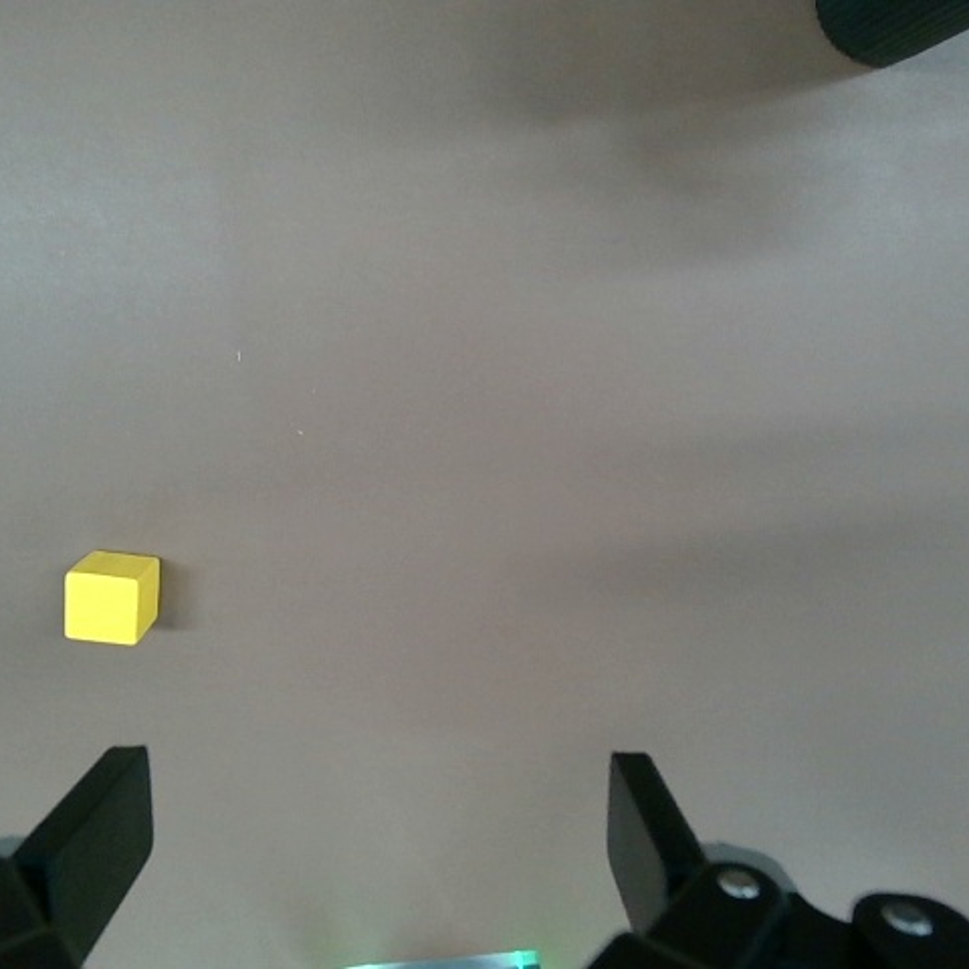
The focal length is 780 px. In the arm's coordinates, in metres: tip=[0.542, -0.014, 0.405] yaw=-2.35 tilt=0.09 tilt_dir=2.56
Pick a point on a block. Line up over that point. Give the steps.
Block: at (114, 598)
Where the gripper would land: (407, 454)
Offset right in the image ≈ -0.202 m
Offset up in the image ≈ -0.087 m
Image right, in the arm's axes = (cos(yaw), sin(yaw)) = (cos(-2.35), sin(-2.35)) = (-0.703, -0.711)
Image up, in the arm's axes = (-sin(yaw), cos(yaw)) = (0.711, -0.703)
Move = offset right · image right + offset up · image up = -0.202 · (-0.703, -0.711) + (-0.087) · (0.711, -0.703) = (0.080, 0.205) m
New position = tip + move = (0.542, -0.014) + (0.080, 0.205) = (0.622, 0.191) m
Length of the move = √(0.080² + 0.205²) = 0.220 m
Lined up to begin with (within 0.02 m)? 0.220 ≥ 0.02, so no
